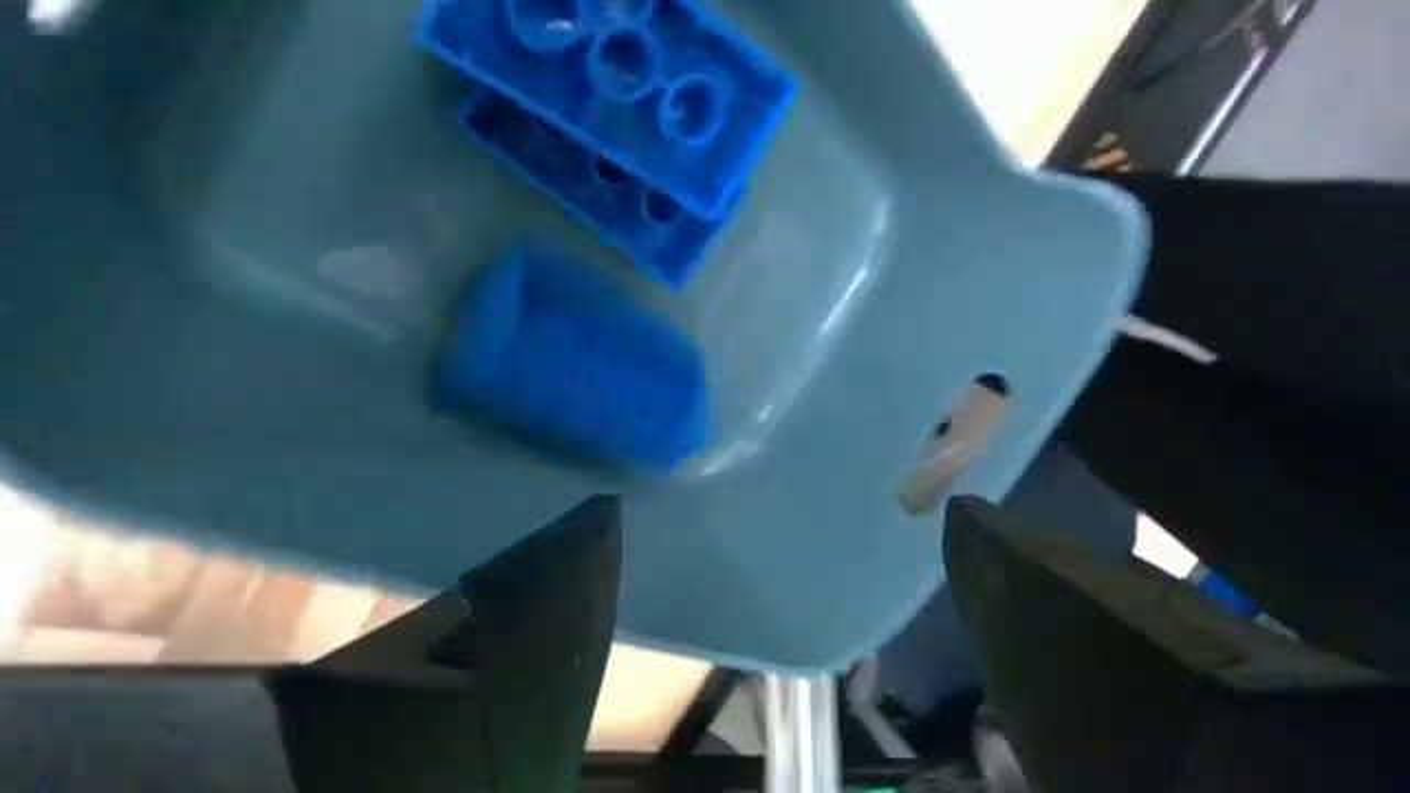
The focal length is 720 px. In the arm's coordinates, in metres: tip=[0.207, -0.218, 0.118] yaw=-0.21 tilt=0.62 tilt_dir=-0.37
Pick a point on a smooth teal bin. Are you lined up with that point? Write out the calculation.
Smooth teal bin: pixel (968, 263)
Spot straight below the gripper: (543, 352)
Gap right in the image: about 0.124 m
Gap up in the image: about 0.010 m
Image right, in the arm's axes = (cos(yaw), sin(yaw)) = (cos(-0.21), sin(-0.21)) = (0.978, -0.208)
Image up, in the arm's axes = (-sin(yaw), cos(yaw)) = (0.208, 0.978)
Move = gap right * image right + gap up * image up = 0.124 * (0.978, -0.208) + 0.010 * (0.208, 0.978) = (0.123, -0.016) m
New position = tip + move = (0.207, -0.218) + (0.123, -0.016) = (0.330, -0.234) m
Length of the move = sqrt(0.123^2 + (-0.016)^2) = 0.124 m
Lined up (within 0.02 m)? 0.124 >= 0.02, so no
